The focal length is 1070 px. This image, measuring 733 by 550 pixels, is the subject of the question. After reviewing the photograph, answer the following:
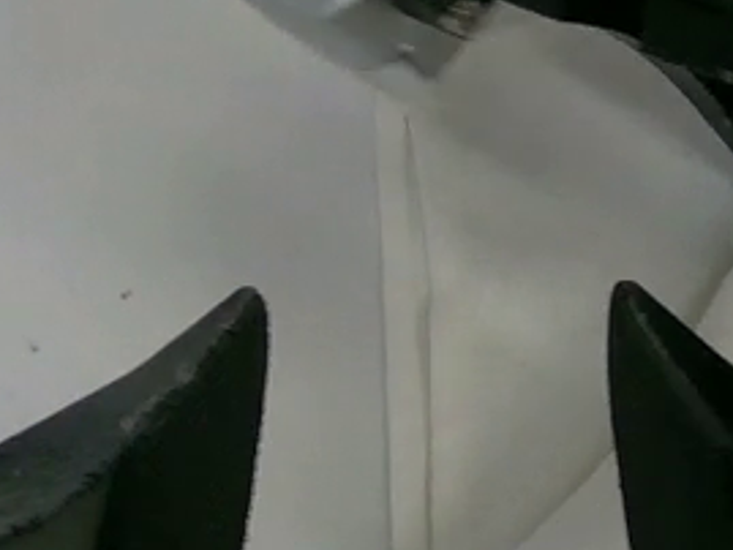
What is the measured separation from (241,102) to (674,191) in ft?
0.434

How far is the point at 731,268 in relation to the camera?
0.276 metres

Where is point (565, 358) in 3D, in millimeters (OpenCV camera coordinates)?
(52, 21, 277)

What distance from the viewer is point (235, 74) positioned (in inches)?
13.02

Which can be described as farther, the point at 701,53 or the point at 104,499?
the point at 701,53

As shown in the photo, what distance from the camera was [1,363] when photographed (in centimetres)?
31.3

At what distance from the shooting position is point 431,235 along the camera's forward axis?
298 millimetres

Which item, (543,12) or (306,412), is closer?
(543,12)

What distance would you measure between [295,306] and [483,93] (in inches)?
3.24

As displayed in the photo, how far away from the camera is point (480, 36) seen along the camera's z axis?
317 millimetres

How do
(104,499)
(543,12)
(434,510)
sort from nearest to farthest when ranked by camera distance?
(104,499)
(543,12)
(434,510)

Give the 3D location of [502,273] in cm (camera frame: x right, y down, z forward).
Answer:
(3.7, -0.1, 28.9)

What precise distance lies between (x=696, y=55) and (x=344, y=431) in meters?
0.147

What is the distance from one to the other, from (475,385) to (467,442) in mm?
15

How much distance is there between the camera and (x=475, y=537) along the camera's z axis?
26.7cm

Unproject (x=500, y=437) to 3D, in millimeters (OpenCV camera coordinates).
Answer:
(34, 41, 274)

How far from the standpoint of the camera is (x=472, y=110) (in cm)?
30.9

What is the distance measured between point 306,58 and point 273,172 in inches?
1.55

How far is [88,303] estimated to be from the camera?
314mm

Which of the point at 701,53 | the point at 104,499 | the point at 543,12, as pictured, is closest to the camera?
the point at 104,499

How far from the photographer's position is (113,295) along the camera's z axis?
1.026 ft

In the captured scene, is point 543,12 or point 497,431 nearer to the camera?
point 543,12

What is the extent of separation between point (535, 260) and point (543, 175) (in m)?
0.026
